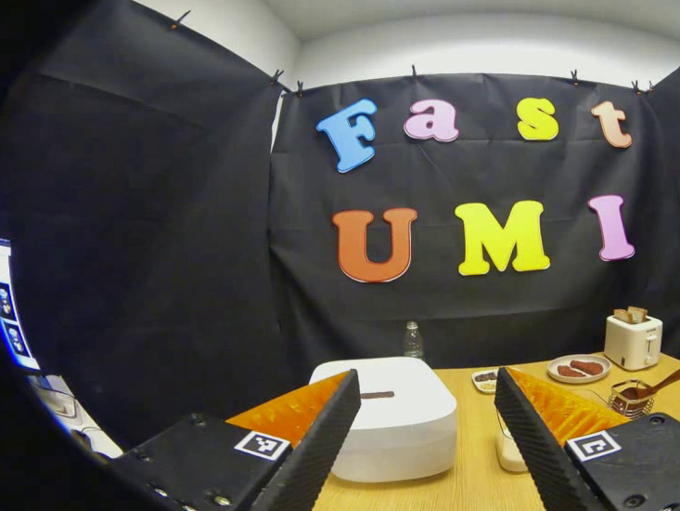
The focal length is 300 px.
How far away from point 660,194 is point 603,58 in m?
1.033

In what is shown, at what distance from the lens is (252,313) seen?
1.019 metres

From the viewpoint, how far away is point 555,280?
0.823 metres

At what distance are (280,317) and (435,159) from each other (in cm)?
89.4

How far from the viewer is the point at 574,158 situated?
802 mm

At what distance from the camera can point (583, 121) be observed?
78.3 cm

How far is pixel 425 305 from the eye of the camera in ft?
3.199

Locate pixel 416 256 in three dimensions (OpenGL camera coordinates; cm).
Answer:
(26.2, -0.6, -100.0)

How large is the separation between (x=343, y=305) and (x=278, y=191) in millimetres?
568

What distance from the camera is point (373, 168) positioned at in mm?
1081

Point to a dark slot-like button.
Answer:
(377,394)

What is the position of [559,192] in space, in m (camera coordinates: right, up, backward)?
(0.784, 0.265, -0.835)

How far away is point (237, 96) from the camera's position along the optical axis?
0.973 metres

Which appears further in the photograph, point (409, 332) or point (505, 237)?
point (505, 237)

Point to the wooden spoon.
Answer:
[653,389]

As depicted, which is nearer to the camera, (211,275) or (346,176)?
(211,275)

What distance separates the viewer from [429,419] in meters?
0.309

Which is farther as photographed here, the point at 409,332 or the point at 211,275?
the point at 211,275

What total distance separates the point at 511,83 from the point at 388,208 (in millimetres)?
856
